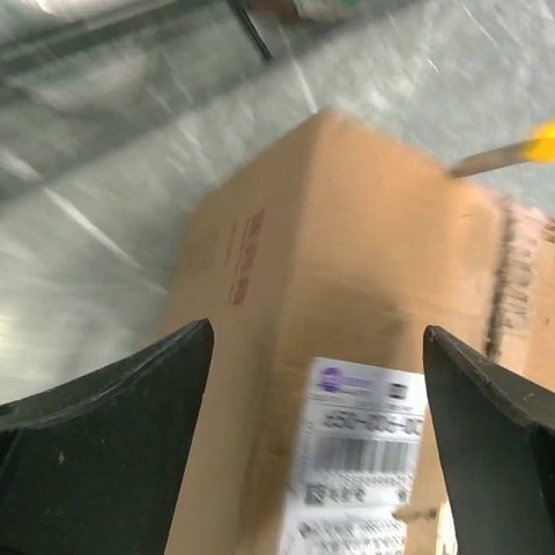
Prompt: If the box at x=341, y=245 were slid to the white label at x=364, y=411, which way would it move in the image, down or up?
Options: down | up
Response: down

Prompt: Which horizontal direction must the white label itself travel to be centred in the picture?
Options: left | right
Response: left

